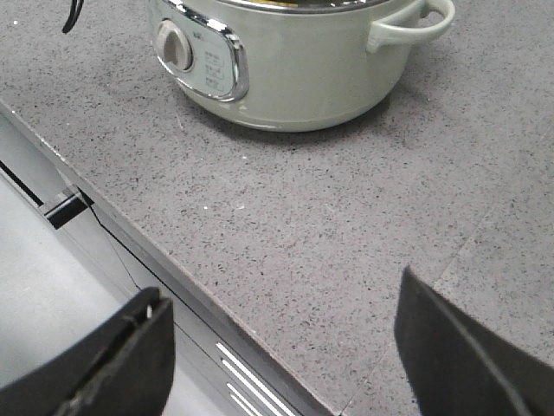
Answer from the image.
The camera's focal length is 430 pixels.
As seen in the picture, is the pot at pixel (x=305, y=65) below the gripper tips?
No.
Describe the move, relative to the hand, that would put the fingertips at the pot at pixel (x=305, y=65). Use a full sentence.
The move that takes the tool tip to the pot at pixel (x=305, y=65), in its own frame, is 1.8 centimetres to the right, 5.1 centimetres up and 23.9 centimetres forward.
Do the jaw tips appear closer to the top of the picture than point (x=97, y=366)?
Yes.
